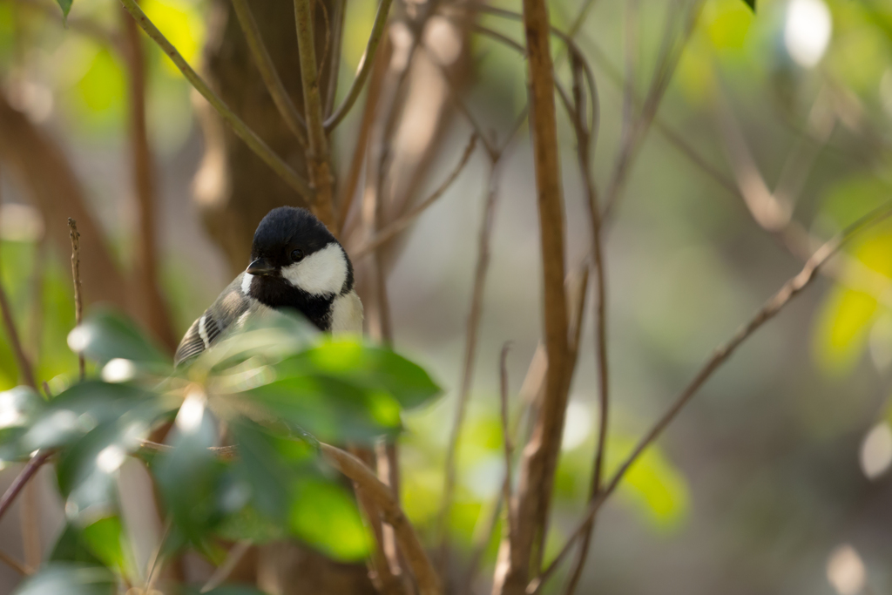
Which sits closer to the camera, the brown branch @ 466,366 or the point at 213,62, in this frame? Answer: the brown branch @ 466,366
From where this photo was taken, how far away is the point at 54,176? No need to be exact. Answer: Around 544 mm.
Tell me how far into the scene the point at 541,468 sits, measured from the camera. No need to be exact. Answer: The camera is 371 mm from the point at 541,468.
Range to the point at 102,454? No need to be exact. Answer: Around 243 mm.
What's the distance between the point at 213,62 and the point at 54,176? No need to be exact. Answer: Looks like 123 mm.
